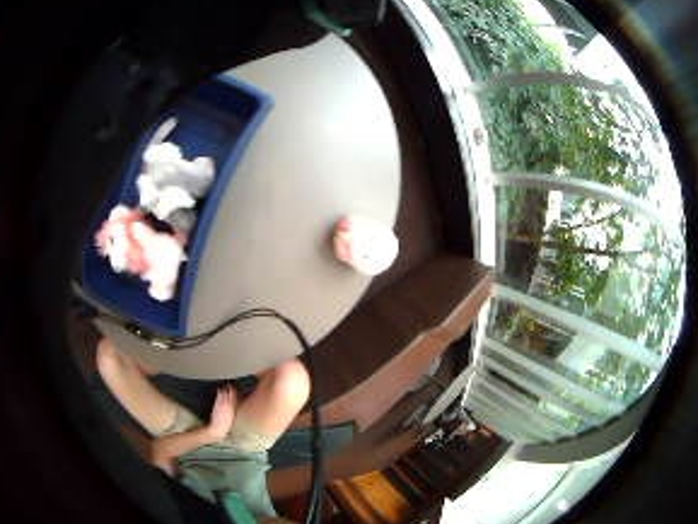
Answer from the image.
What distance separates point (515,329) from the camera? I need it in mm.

1639 millimeters or so.

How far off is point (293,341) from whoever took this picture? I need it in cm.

I'd say 42.6 centimeters.

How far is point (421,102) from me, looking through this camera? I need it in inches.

I'd say 30.9 inches.

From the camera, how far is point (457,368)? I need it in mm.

Depth: 2556 millimeters.

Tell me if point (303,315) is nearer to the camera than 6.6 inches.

no

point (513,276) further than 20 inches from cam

yes

